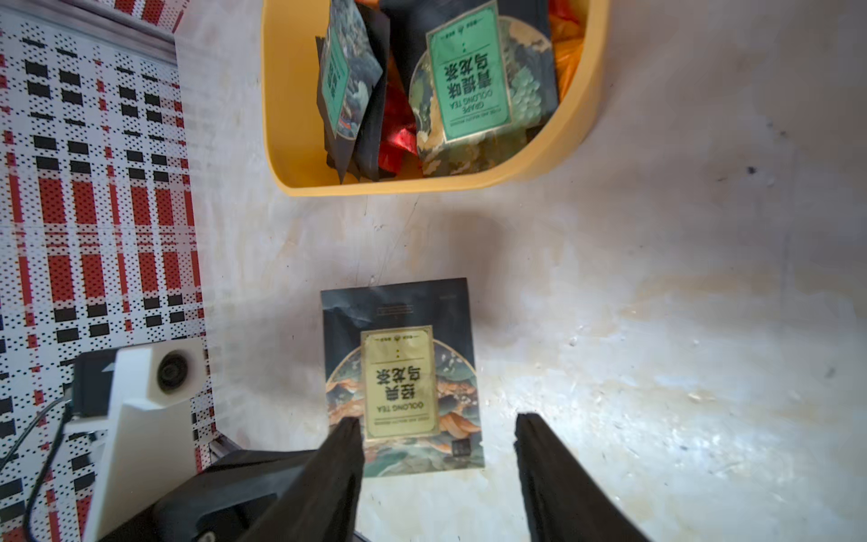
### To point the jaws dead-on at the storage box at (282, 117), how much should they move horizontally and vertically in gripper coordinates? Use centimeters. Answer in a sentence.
The alignment correction needed for the storage box at (282, 117) in the end effector's frame is 12.8 cm to the left and 8.0 cm up.

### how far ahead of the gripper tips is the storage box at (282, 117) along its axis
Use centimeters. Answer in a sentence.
The storage box at (282, 117) lies ahead of the gripper tips, along the gripper axis, by 21.1 cm.

